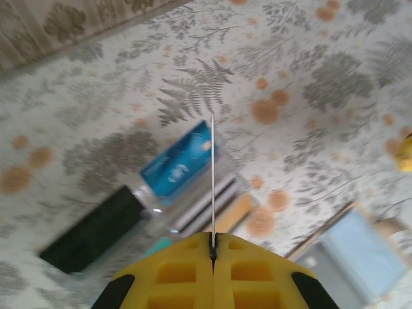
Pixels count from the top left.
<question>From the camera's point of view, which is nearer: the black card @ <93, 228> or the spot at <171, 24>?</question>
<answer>black card @ <93, 228></answer>
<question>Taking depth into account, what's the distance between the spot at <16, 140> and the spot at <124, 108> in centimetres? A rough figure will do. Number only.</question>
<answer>15</answer>
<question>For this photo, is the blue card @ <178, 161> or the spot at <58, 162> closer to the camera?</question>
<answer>blue card @ <178, 161></answer>
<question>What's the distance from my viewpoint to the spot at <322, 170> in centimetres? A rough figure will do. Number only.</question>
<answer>37</answer>
